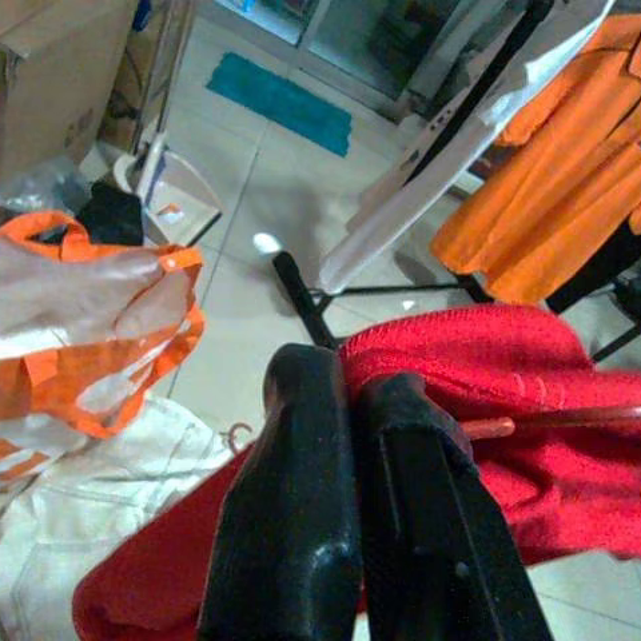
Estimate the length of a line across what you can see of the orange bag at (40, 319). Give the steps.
Physical size ≈ 32.8 cm
Endpoints: (30, 213), (54, 461)
Size in pixels = √((54 - 30)² + (461 - 213)²) = 249 px
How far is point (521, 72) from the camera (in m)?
0.717
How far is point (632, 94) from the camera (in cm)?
110.7
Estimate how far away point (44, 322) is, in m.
0.823
